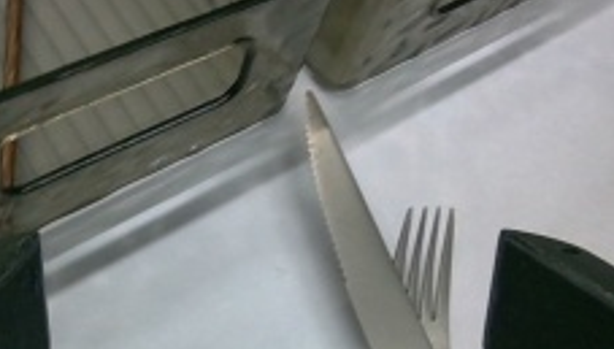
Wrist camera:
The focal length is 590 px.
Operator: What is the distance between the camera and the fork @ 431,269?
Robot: About 8.8in
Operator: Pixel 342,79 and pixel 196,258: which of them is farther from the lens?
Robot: Pixel 342,79
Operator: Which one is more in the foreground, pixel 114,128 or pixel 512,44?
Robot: Pixel 114,128
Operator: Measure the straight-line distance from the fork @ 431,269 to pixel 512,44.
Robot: About 4.9in
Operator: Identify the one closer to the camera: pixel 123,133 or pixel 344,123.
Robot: Pixel 123,133
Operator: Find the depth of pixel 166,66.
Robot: About 6.1in
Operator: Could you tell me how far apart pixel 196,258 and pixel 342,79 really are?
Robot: About 3.7in
